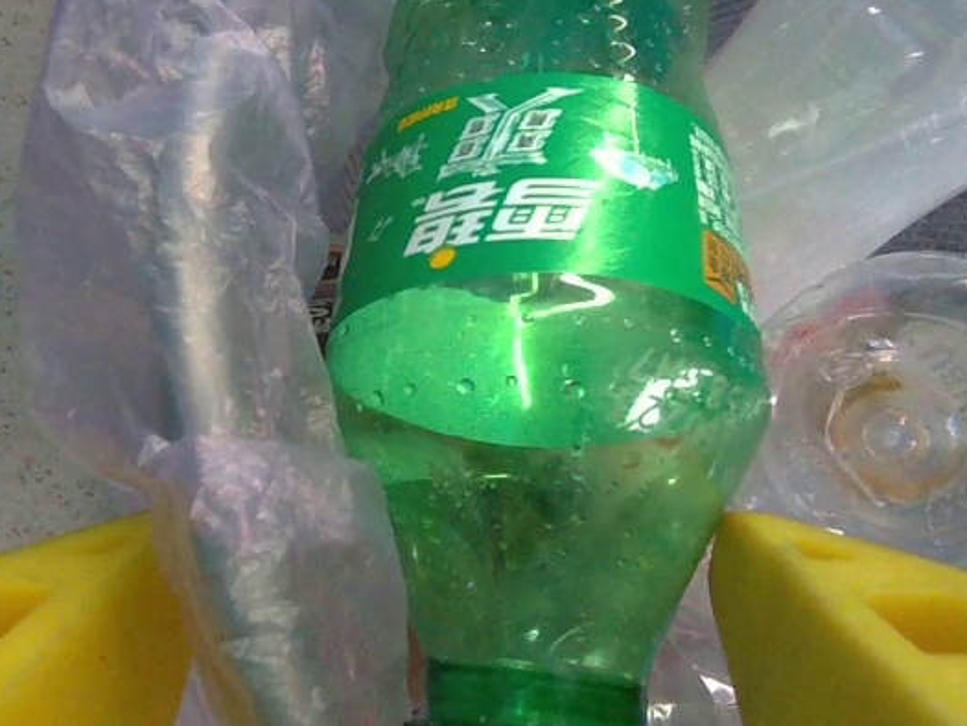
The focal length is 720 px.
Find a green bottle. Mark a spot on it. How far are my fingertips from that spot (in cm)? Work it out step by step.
Where the fingertips would meet: at (457, 549), depth ~ 9.3 cm
Green bottle: at (549, 398), depth ~ 9.2 cm
Ahead = object depth - fingertip depth = 9.2 - 9.3 = -0.1 cm
Right of the fingertips ~ 1.2 cm
Down from the fingertips ~ -2.0 cm
Total distance = sqrt(ahead**2 + right**2 + down**2) = sqrt((-0.1)**2 + 1.2**2 + (-2.0)**2) = 2.3 cm
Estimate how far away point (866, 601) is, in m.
0.07
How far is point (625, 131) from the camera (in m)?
0.10
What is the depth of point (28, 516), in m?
0.29
